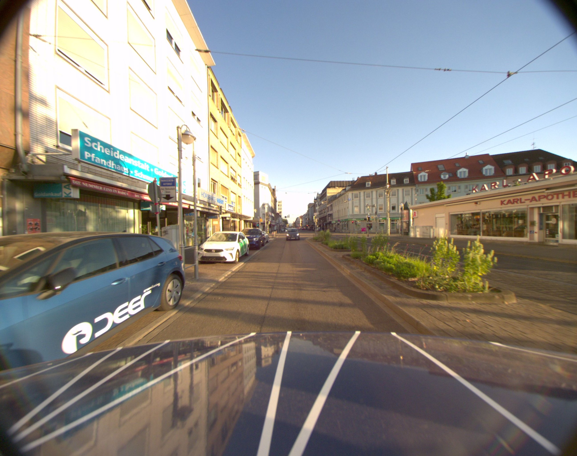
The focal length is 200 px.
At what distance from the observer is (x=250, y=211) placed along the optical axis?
124 feet

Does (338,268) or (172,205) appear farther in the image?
(338,268)

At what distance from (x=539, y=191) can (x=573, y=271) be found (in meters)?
8.93

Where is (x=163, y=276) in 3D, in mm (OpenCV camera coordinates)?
(-2332, 864, 3763)

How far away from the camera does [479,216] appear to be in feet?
57.4

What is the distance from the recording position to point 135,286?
3.07 metres

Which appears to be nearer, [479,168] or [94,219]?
[94,219]

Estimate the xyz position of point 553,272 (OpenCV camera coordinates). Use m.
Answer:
(9.05, 1.43, 6.96)

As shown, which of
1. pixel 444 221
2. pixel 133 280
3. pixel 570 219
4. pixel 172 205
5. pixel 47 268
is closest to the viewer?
pixel 47 268

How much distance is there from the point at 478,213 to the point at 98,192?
2761cm

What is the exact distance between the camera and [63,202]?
5.70 metres

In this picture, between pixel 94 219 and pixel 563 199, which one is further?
pixel 563 199

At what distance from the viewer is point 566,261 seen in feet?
28.9

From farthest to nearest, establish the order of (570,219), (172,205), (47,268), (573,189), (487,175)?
(487,175), (570,219), (573,189), (172,205), (47,268)

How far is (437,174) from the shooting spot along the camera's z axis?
4690 centimetres

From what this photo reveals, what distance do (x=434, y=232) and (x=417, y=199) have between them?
29.8 m

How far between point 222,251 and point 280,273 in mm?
2799

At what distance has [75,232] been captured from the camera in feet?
23.7

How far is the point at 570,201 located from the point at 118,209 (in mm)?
23979

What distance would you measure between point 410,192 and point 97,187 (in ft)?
179

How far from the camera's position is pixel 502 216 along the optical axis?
1882cm

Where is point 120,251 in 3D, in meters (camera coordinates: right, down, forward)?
(-2.55, 0.32, 3.05)

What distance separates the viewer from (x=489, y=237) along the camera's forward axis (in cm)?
1623
